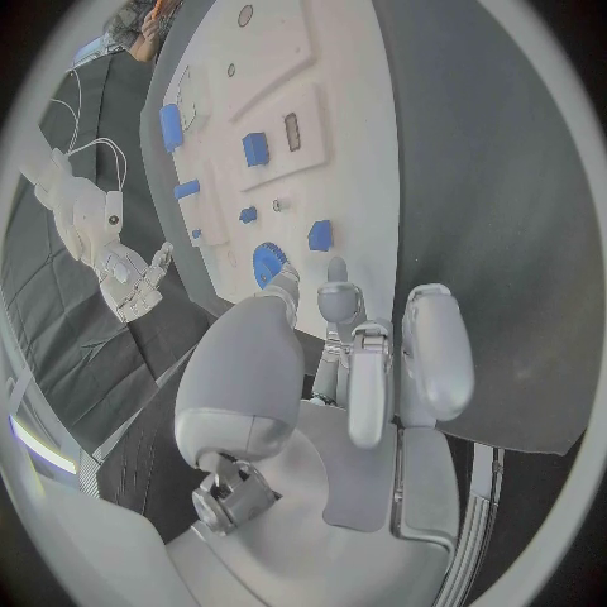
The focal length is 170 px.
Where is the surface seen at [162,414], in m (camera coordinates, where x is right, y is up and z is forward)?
(-0.831, -0.504, 0.710)

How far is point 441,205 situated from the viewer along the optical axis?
89 mm

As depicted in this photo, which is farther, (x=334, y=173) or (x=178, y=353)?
(x=178, y=353)

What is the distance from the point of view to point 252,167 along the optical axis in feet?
0.497

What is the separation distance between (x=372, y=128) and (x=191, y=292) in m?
0.728

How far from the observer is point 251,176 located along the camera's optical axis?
159 millimetres

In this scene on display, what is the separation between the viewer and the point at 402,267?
12.8 cm

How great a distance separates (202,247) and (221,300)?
120 millimetres

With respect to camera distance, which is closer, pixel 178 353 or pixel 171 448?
pixel 171 448

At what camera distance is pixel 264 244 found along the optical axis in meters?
0.198

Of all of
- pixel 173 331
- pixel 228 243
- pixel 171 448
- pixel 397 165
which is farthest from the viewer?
pixel 173 331

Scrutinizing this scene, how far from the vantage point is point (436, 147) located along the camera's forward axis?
7.4 cm

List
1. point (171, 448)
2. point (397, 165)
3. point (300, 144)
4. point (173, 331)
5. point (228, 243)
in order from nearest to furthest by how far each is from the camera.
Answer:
1. point (397, 165)
2. point (300, 144)
3. point (228, 243)
4. point (171, 448)
5. point (173, 331)

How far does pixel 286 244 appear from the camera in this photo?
18.8cm

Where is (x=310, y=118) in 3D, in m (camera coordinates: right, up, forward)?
(0.003, 0.111, 0.099)

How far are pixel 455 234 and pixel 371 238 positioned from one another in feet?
0.218

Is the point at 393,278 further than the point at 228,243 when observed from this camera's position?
No

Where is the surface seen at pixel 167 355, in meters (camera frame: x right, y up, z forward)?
(-1.018, -0.298, 1.000)

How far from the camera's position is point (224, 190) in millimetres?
201

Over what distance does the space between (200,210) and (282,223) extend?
0.580 feet

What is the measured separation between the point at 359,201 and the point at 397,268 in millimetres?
54

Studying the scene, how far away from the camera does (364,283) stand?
6.05 inches

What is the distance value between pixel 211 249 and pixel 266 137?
0.240m
